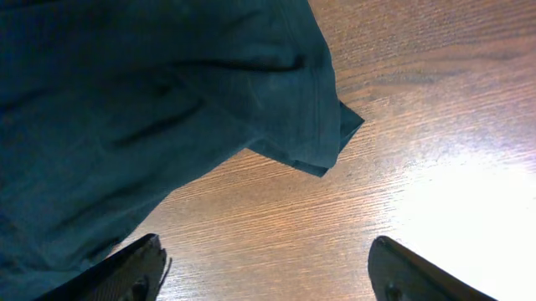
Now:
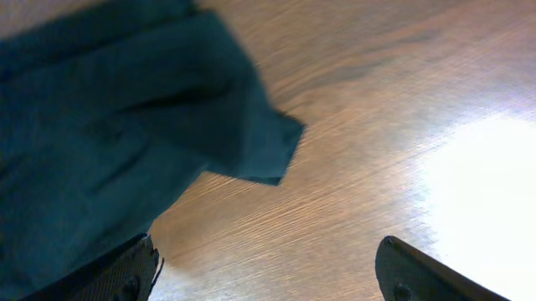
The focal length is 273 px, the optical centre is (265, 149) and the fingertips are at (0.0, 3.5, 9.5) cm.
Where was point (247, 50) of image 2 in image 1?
[321, 30]
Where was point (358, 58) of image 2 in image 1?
[433, 63]
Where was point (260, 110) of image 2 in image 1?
[327, 94]
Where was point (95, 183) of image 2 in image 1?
[119, 136]
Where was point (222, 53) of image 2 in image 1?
[295, 28]
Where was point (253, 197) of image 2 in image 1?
[290, 183]
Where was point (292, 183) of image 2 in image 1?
[334, 176]
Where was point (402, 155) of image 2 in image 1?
[450, 169]
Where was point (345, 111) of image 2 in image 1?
[406, 115]
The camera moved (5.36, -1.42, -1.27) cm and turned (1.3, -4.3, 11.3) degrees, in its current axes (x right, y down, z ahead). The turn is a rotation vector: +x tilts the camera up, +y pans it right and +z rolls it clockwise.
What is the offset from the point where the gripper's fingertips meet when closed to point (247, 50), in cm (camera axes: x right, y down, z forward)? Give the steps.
Match in image 1: (321, 30)
Lens distortion: small
With the camera's turn undone = (321, 30) rotated by (-1.3, 4.3, -11.3) degrees = (318, 25)
Parallax in x = 318 − 247 = 71 px
Pixels from centre = 318 − 265 = 53 px
Depth = (focal length × move right − pixels from centre × move ahead) / parallax = (273 × 5.36 − 53 × (-1.27)) / 71 = (1463.28 − (-67.31)) / 71 = 1530.59 / 71 = 21.6 cm
Right of the camera = (x − centre x) × depth / focal length = (247 − 265) × 21.6 / 273 = -1.4 cm
Down from the camera = (y − centre y) × depth / focal length = (50 − 149) × 21.6 / 273 = -7.8 cm
Offset = (right, down, depth) − fingertips = (-1.4, -7.8, 21.6) − (0.0, 3.5, 9.5) = (-1.4, -11.3, 12.1) cm
Would closing now pinch that exact spot? no
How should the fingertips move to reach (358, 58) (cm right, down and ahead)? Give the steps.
Match in image 1: (433, 63)
Lens distortion: small
With the camera's turn undone = (433, 63) rotated by (-1.3, 4.3, -11.3) degrees = (440, 31)
Parallax in x = 440 − 358 = 82 px
Pixels from centre = 440 − 265 = 175 px
Depth = (focal length × move right − pixels from centre × move ahead) / parallax = (273 × 5.36 − 175 × (-1.27)) / 82 = (1463.28 − (-222.25)) / 82 = 1685.53 / 82 = 20.6 cm
Right of the camera ≈ 7.1 cm
Down from the camera ≈ -7.0 cm
Offset = (right, down, depth) − fingertips = (7.1, -7.0, 20.6) − (0.0, 3.5, 9.5) = (7.1, -10.5, 11.1) cm
Would closing now pinch that exact spot? no
